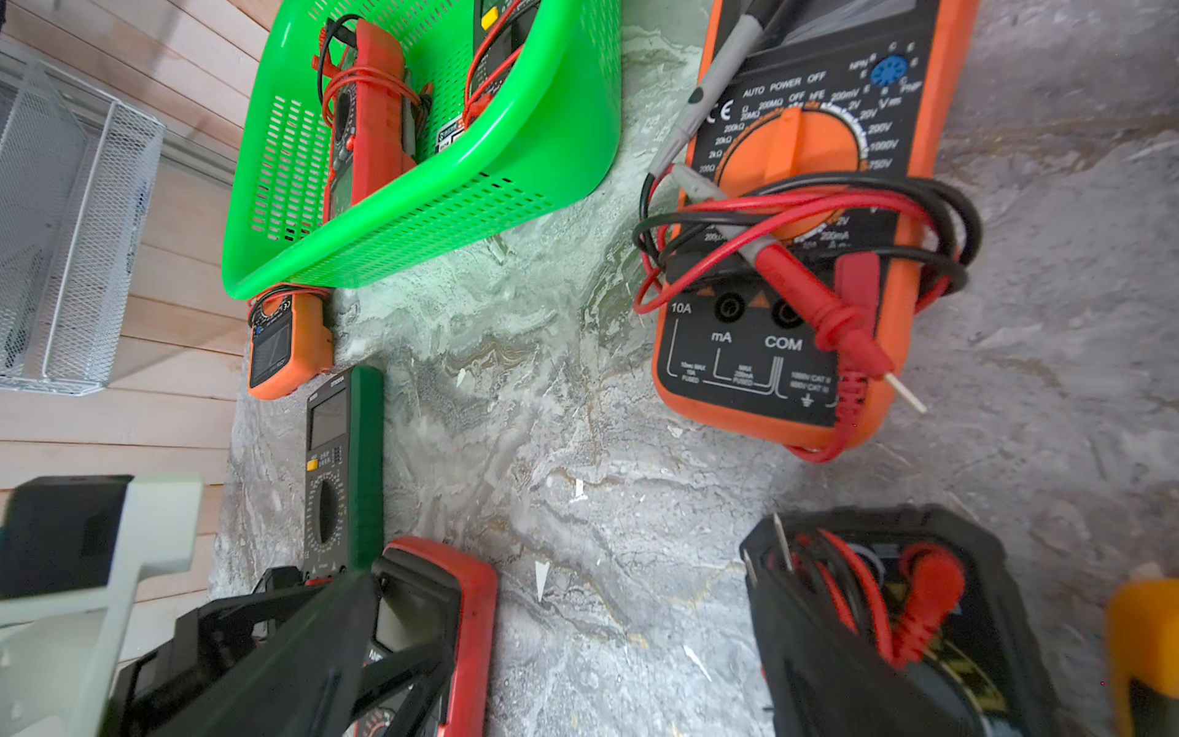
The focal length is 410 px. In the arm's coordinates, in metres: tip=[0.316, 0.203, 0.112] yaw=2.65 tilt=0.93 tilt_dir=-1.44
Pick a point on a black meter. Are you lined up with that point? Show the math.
Black meter: at (893, 612)
Going straight down, the gripper lands at: (717, 545)
Gap right in the picture ≈ 0.058 m
Gap up in the picture ≈ -0.006 m
Picture right, in the arm's axes = (cos(yaw), sin(yaw)) = (cos(2.65), sin(2.65)) = (-0.882, 0.472)
Picture up, in the arm's axes = (-sin(yaw), cos(yaw)) = (-0.472, -0.882)
Move = gap right × picture right + gap up × picture up = 0.058 × (-0.882, 0.472) + (-0.006) × (-0.472, -0.882) = (-0.048, 0.033) m
New position = tip + move = (0.316, 0.203) + (-0.048, 0.033) = (0.268, 0.236) m
Length of the move = √((-0.048)² + 0.033²) = 0.058 m
Lined up (within 0.02 m)? 0.058 ≥ 0.02, so no
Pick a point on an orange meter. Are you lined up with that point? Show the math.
Orange meter: at (804, 242)
Going straight down, the gripper lands at: (717, 545)
Gap right in the picture ≈ 0.050 m
Gap up in the picture ≈ 0.095 m
Picture right, in the arm's axes = (cos(yaw), sin(yaw)) = (cos(2.65), sin(2.65)) = (-0.882, 0.472)
Picture up, in the arm's axes = (-sin(yaw), cos(yaw)) = (-0.472, -0.882)
Move = gap right × picture right + gap up × picture up = 0.050 × (-0.882, 0.472) + 0.095 × (-0.472, -0.882) = (-0.089, -0.060) m
New position = tip + move = (0.316, 0.203) + (-0.089, -0.060) = (0.227, 0.143) m
Length of the move = √((-0.089)² + (-0.060)²) = 0.107 m
Lined up (within 0.02 m)? 0.107 ≥ 0.02, so no
